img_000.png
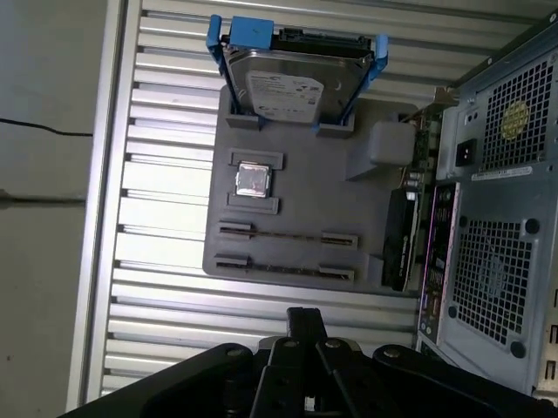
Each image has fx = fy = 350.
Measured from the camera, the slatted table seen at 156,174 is 37.5 centimeters away.
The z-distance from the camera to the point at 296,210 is 36.9 centimeters.
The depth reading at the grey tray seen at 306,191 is 36.9 centimeters.
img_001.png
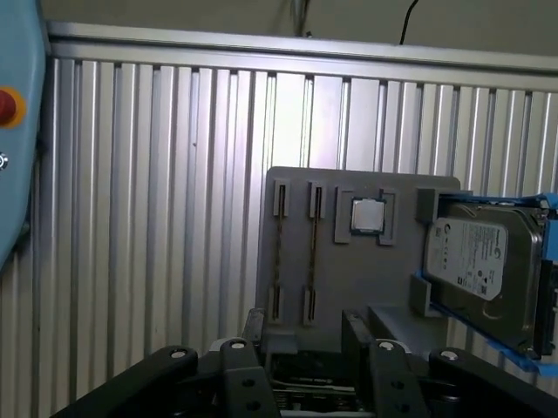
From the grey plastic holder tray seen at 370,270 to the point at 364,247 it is 2.5 centimeters.
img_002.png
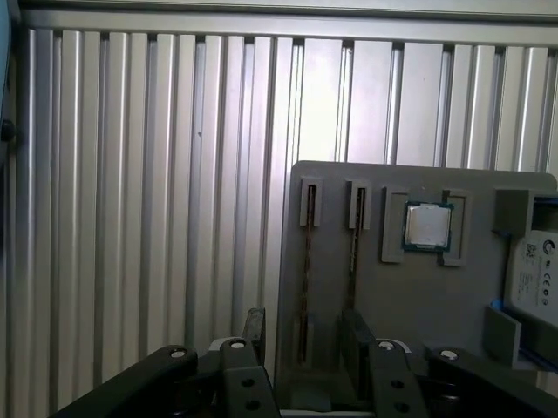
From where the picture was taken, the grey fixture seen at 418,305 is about 27.2 centimeters away.
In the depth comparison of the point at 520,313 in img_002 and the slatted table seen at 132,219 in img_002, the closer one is the point at 520,313 in img_002.
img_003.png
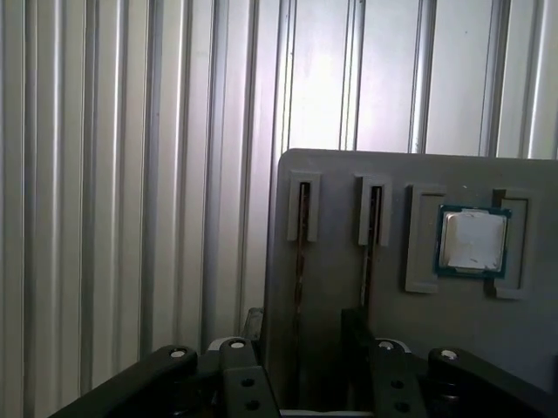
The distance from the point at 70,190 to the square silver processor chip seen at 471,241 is 23.5 centimeters.
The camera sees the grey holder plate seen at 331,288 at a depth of 19.7 centimeters.
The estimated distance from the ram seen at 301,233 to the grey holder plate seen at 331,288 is 3.6 centimeters.
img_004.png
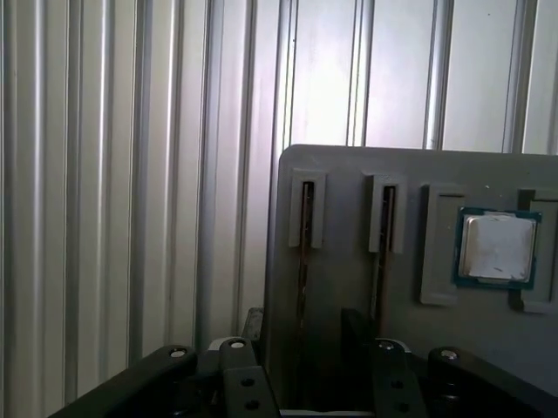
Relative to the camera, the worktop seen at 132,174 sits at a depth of 19.2 centimeters.
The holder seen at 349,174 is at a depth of 17.2 centimeters.
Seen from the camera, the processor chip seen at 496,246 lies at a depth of 15.7 centimeters.
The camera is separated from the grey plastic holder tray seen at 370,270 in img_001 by 36.4 centimeters.
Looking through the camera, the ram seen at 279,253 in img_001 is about 35.8 centimeters away.
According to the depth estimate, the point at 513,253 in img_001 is 23.6 centimeters from the camera.
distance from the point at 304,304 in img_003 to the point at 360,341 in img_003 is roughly 8.3 centimeters
